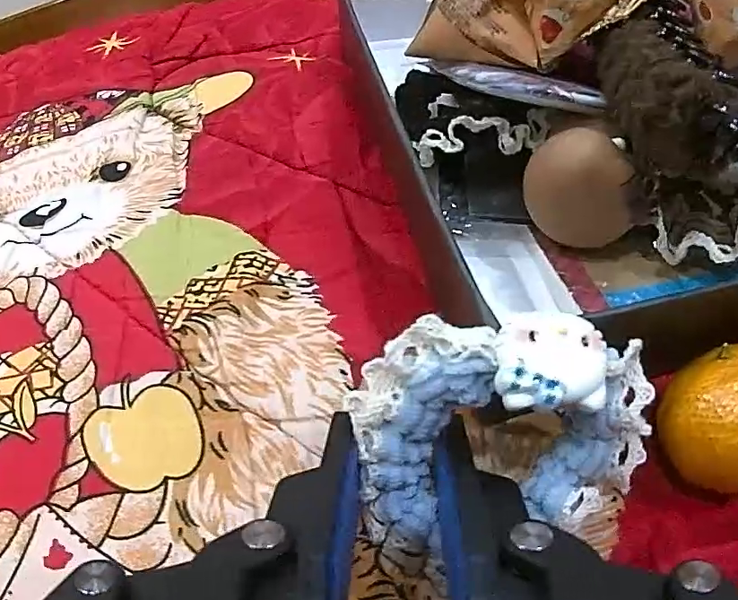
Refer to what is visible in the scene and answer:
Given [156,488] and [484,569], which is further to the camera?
[156,488]

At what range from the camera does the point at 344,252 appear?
16.9cm

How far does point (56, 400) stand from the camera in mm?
136

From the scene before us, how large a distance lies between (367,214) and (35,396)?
119 mm

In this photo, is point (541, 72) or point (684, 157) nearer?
point (684, 157)

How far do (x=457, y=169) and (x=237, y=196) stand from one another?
7.7 centimetres

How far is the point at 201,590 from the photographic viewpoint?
0.222ft

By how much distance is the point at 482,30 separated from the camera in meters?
0.164

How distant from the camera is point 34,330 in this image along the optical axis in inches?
5.93

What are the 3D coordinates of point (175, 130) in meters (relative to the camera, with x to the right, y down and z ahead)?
(-0.084, -0.072, 0.218)

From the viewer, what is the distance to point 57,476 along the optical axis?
0.121 m

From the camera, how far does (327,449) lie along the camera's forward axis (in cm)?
10.6

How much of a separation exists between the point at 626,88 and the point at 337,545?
0.125 metres

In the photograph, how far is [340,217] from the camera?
0.180 m

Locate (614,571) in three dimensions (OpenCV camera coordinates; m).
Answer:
(0.038, 0.043, 0.072)

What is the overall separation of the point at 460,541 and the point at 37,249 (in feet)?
0.568

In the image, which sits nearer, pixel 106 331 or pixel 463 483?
pixel 463 483

